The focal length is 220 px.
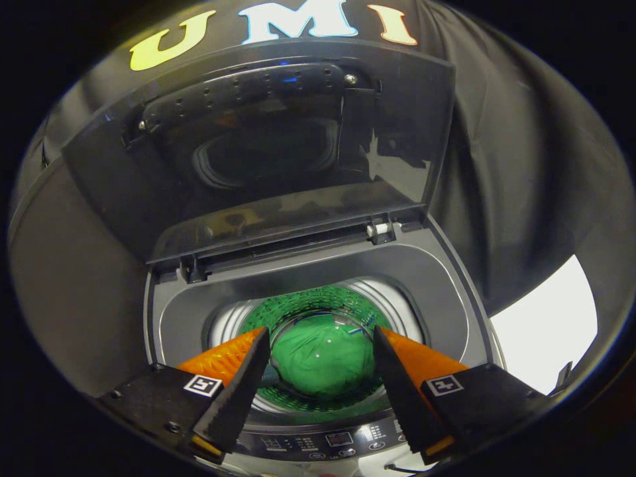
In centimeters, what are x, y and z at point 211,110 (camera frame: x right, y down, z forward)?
(-7.1, -9.8, 10.5)

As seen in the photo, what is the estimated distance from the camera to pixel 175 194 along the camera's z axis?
161 mm

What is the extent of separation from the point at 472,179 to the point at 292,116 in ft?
2.422

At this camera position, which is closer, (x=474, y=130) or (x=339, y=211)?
(x=339, y=211)

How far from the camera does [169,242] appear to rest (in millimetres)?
203

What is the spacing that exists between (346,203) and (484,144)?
689 millimetres

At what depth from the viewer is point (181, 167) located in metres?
0.140

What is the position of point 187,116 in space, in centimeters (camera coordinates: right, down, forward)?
(-8.8, -9.4, 10.2)

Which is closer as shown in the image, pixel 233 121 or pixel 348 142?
pixel 233 121

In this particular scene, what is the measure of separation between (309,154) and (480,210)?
719 millimetres

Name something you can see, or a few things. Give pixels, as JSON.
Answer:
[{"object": "drum", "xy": [387, 306]}]

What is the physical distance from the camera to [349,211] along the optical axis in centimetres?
22.9

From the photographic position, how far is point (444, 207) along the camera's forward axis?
2.483ft

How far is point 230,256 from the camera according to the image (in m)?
0.238

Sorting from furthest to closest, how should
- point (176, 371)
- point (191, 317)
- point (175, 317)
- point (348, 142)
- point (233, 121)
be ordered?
1. point (191, 317)
2. point (175, 317)
3. point (348, 142)
4. point (233, 121)
5. point (176, 371)

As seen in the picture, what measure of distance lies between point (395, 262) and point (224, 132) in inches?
9.03

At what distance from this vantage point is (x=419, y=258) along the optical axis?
0.723 feet

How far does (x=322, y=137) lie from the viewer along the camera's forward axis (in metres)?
0.151
